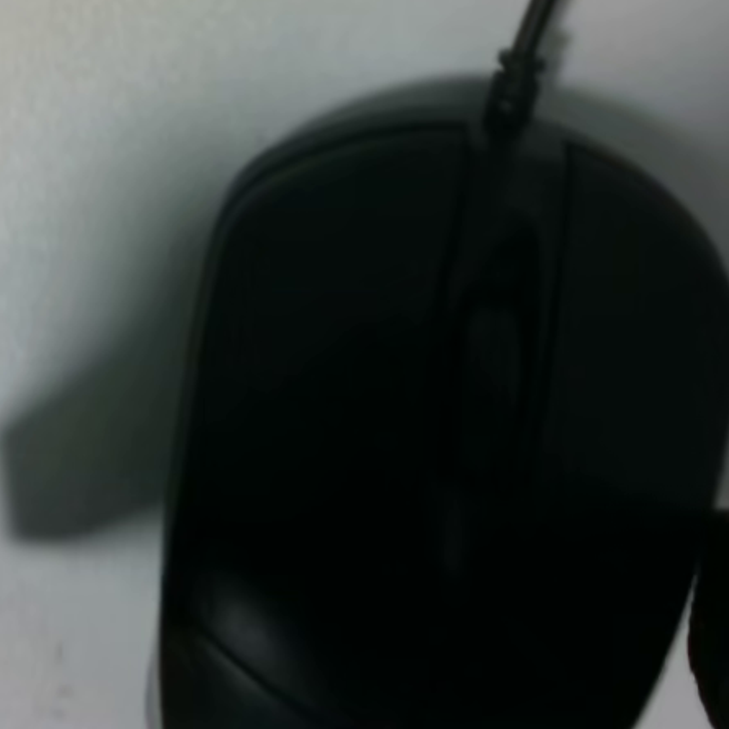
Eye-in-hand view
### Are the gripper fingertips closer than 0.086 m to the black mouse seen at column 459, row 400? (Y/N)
Y.

